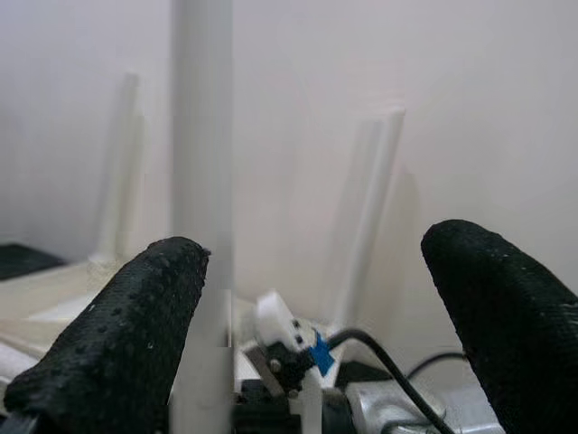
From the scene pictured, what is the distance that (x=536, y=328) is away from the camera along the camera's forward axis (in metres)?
0.06

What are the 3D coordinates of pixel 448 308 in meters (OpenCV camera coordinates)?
(0.040, 0.024, 0.091)

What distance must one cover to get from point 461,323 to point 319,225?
540mm

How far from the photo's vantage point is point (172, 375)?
7.5 centimetres

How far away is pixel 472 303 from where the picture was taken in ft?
0.26

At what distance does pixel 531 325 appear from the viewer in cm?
6.4

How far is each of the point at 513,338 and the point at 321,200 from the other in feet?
1.82

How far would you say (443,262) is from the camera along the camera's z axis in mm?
92

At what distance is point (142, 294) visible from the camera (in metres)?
0.07

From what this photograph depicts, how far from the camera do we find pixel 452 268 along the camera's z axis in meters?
0.09

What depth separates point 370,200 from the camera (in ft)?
1.96

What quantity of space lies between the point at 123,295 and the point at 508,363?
74 mm

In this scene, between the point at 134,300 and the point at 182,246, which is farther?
the point at 182,246

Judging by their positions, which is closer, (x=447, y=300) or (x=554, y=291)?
(x=554, y=291)

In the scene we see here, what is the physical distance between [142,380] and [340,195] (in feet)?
1.84

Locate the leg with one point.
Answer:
[200,181]

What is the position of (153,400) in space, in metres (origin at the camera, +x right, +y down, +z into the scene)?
(-0.026, 0.034, 0.067)

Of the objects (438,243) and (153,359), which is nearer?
(153,359)
